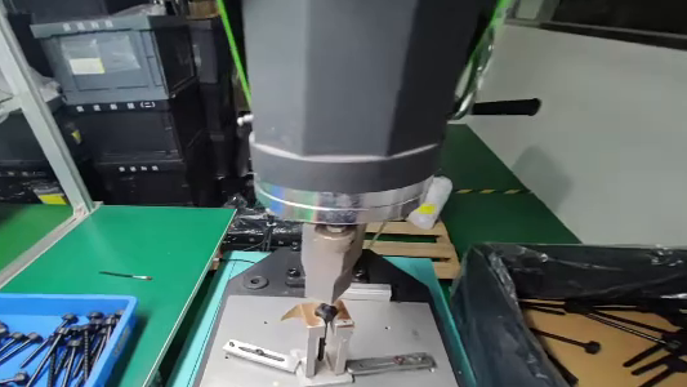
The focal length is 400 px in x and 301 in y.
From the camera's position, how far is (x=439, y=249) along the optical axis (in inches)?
82.18

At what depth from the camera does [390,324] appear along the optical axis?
66.5 cm

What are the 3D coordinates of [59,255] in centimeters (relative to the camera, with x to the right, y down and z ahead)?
(-84.8, 22.9, 105.7)

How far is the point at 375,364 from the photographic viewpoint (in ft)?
1.815

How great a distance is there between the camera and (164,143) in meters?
1.434

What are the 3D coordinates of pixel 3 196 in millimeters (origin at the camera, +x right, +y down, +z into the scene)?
(-1388, -18, 1458)

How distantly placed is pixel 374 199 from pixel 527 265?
54.0cm

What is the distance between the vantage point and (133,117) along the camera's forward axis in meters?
1.368

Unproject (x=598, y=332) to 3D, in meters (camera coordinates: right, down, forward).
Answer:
(0.434, 0.322, 0.753)

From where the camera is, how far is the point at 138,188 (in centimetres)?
149.2

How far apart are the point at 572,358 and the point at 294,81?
73.7 cm

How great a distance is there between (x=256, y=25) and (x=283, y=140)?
0.274ft

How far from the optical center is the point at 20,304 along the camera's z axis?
0.573 meters

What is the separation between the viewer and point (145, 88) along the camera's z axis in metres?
1.346

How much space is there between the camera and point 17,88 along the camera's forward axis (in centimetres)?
81.2
